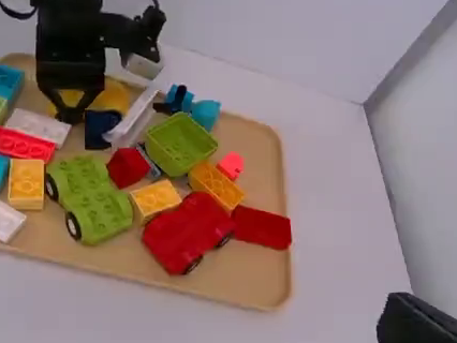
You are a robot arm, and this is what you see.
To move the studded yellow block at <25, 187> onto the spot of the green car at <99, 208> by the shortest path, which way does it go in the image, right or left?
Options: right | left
right
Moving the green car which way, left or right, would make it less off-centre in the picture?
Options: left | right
right
